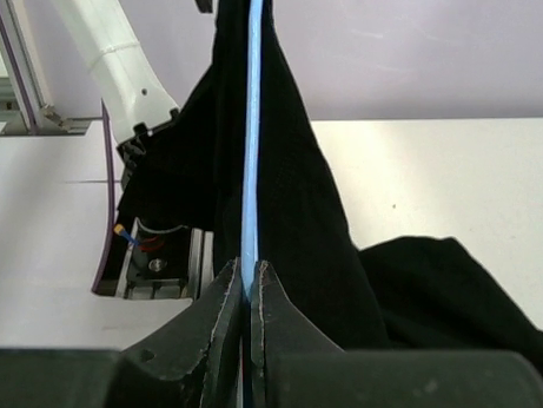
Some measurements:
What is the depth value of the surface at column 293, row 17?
754 millimetres.

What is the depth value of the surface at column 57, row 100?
805 millimetres.

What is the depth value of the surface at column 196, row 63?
789 millimetres.

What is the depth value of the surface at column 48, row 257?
553 millimetres.

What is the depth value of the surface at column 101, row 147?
754 millimetres.

